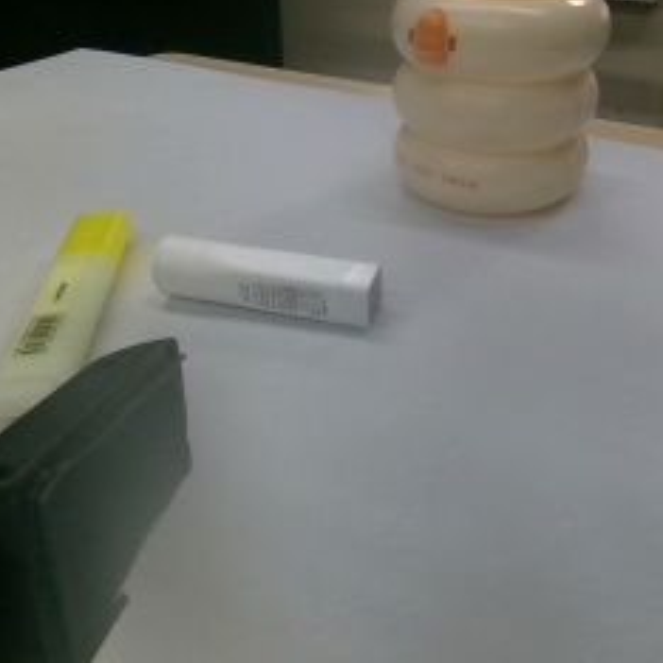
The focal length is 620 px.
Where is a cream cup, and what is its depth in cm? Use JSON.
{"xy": [511, 32], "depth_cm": 25.8}
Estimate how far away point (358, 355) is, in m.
0.224
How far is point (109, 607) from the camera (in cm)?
7.0
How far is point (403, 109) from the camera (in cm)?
29.8
